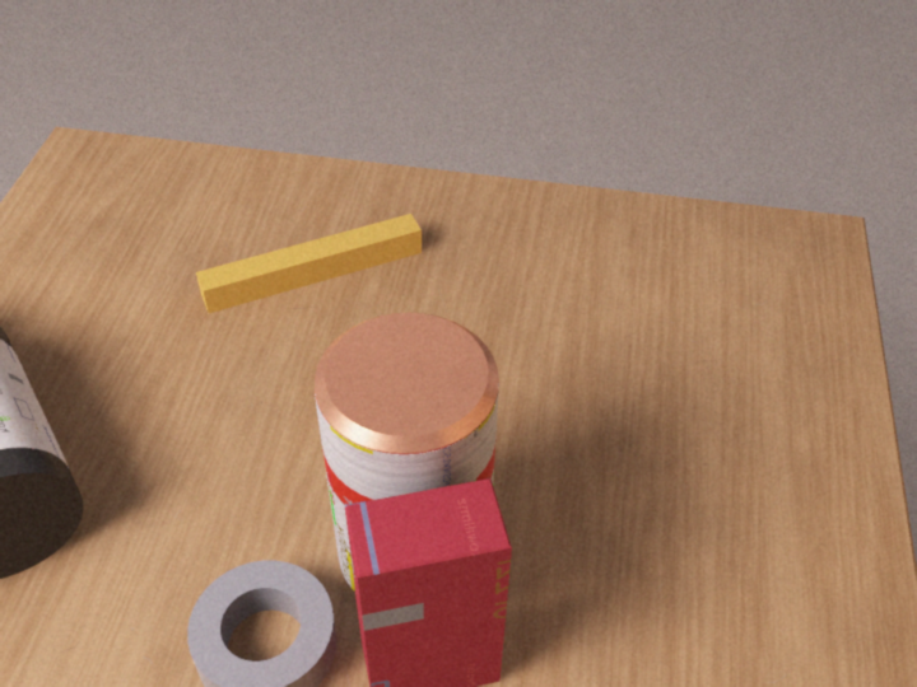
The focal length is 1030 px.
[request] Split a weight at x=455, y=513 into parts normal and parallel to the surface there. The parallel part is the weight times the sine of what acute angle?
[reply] around 0 degrees
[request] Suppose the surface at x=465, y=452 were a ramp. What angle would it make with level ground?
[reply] around 90 degrees
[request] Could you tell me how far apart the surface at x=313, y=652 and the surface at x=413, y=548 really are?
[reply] around 9.4 cm
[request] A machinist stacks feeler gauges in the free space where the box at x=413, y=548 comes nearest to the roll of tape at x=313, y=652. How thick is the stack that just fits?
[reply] around 1.1 cm
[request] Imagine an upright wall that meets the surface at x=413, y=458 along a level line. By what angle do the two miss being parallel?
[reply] around 2 degrees
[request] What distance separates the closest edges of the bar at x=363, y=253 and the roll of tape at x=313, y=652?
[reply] around 16.9 cm
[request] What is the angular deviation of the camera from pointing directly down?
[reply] around 43 degrees
